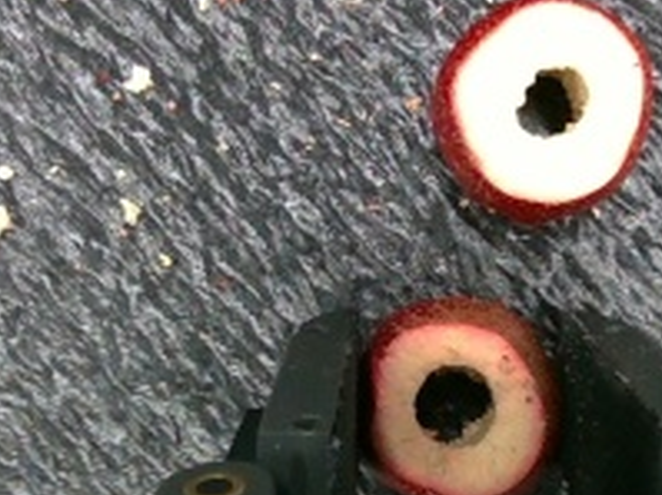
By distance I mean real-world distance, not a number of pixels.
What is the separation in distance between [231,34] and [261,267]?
0.04 meters

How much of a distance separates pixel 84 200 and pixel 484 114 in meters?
0.07

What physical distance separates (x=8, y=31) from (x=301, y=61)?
0.161 ft

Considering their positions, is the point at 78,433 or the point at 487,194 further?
the point at 78,433

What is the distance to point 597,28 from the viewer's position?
0.309ft

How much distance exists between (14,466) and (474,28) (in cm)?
9.9

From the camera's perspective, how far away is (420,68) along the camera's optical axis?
12.0cm

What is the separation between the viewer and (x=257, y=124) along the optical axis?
0.409ft

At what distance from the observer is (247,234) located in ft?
0.41

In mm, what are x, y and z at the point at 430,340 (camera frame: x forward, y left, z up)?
(85, -12, -11)

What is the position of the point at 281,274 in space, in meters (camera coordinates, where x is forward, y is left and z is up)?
(0.123, 0.008, -0.005)

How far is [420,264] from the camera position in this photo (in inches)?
4.67

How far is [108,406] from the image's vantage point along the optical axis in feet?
0.40

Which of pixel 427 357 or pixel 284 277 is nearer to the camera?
pixel 427 357

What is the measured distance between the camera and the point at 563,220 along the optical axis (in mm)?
114

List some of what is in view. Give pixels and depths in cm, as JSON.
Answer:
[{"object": "cored slice", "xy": [410, 440], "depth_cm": 8.6}]

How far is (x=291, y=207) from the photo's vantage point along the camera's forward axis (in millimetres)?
123

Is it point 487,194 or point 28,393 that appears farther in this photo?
point 28,393
